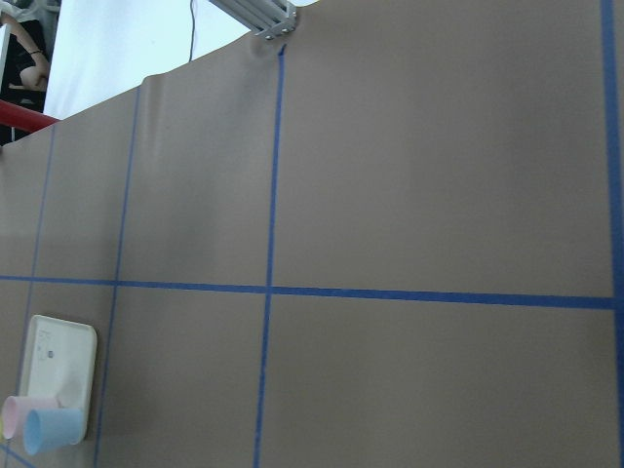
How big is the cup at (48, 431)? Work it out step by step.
Real size ≈ 9.9 cm
Opposite edges: (24, 432), (82, 430)
Apparent size = sqrt((82 - 24)^2 + (432 - 430)^2) = 58 px
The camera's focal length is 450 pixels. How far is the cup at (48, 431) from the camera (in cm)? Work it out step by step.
Depth = focal length * real size / apparent size = 450 * 9.9 / 58 = 76.8 cm
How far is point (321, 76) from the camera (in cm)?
60.4
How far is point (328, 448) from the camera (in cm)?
50.9
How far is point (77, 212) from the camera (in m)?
1.000
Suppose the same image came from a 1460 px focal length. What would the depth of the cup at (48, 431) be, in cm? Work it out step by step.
Depth = focal length * real size / apparent size = 1460 * 9.9 / 58 = 249.2 cm
